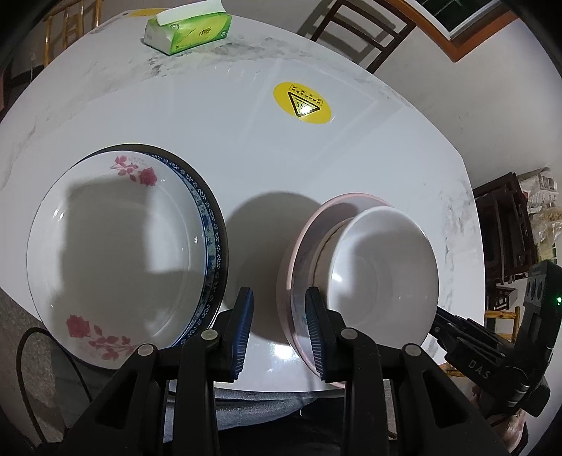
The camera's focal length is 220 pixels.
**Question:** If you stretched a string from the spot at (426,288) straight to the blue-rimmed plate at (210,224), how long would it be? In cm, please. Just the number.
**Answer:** 19.0

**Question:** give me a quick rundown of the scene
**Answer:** A white table has a stack of plates on the left, the top one decorated with pink flowers, and nested light-coloured bowls on the right. A yellow warning sticker and a green and white box are further back on the table, with wooden chairs around it. Black gripper fingers reach in from the bottom.

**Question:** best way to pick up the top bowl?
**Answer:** Pinch its rim gently, lift slowly.

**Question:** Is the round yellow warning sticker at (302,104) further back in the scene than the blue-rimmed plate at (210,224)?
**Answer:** yes

